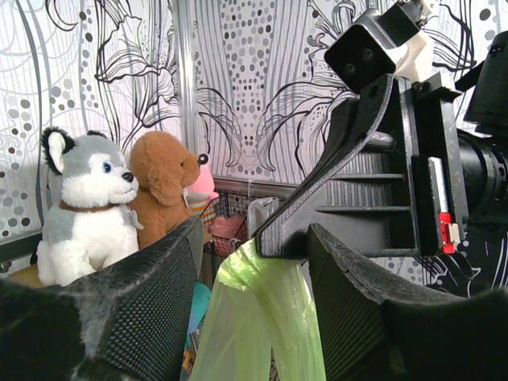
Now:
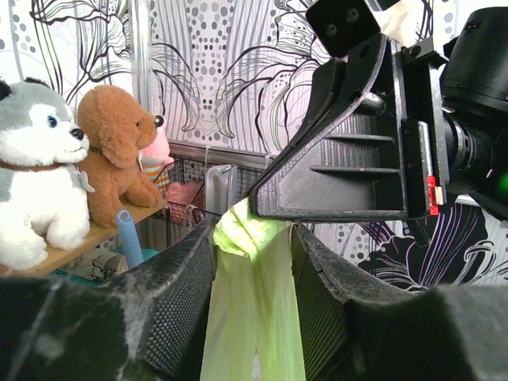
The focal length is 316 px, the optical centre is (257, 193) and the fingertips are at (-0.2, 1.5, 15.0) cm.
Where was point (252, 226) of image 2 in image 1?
[258, 265]
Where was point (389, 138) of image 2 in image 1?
[399, 176]
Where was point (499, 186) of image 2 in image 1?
out of view
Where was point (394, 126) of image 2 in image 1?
[404, 164]
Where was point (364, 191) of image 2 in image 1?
[376, 228]
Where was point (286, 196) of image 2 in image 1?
[289, 237]
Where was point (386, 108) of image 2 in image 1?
[395, 146]
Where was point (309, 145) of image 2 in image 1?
[313, 188]
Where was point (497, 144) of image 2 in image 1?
out of view
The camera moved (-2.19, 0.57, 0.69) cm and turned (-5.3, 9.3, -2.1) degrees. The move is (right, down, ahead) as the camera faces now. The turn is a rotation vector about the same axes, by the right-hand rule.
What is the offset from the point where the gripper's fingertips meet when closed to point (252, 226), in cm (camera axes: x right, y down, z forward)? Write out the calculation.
Match in image 1: (258, 265)
Lens distortion: small
Without the rotation = (258, 265) rotated by (5.3, -9.3, 2.1) degrees = (205, 235)
Parallax in x = 205 - 252 = -47 px
Pixels from centre = 205 - 257 = -52 px
Depth = (focal length * move right - pixels from centre * move ahead) / parallax = (316 * (-2.19) - (-52) * 0.69) / (-47) = (-692.04 - (-35.88)) / (-47) = -656.16 / (-47) = 14.0 cm
Right of the camera = (x - centre x) * depth / focal length = (252 - 257) * 14.0 / 316 = -0.2 cm
Down from the camera = (y - centre y) * depth / focal length = (226 - 193) * 14.0 / 316 = 1.5 cm
From the fingertips = (right, down, depth) - fingertips = (-0.2, 1.5, 14.0) - (-0.2, 1.5, 15.0) = (0.0, 0.0, -1.0) cm
If I closed now, would that point be between the fingertips? yes
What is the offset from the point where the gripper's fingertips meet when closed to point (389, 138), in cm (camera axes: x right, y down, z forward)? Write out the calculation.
Match in image 1: (399, 176)
Lens distortion: small
Without the rotation = (399, 176) rotated by (5.3, -9.3, 2.1) degrees = (343, 152)
Parallax in x = 343 - 389 = -46 px
Pixels from centre = 343 - 257 = 86 px
Depth = (focal length * move right - pixels from centre * move ahead) / parallax = (316 * (-2.19) - 86 * 0.69) / (-46) = (-692.04 - 59.34) / (-46) = -751.38 / (-46) = 16.3 cm
Right of the camera = (x - centre x) * depth / focal length = (389 - 257) * 16.3 / 316 = 6.8 cm
Down from the camera = (y - centre y) * depth / focal length = (138 - 193) * 16.3 / 316 = -2.8 cm
From the fingertips = (right, down, depth) - fingertips = (6.8, -2.8, 16.3) - (-0.2, 1.5, 15.0) = (7.0, -4.3, 1.3) cm
If I closed now, would that point be between the fingertips? no
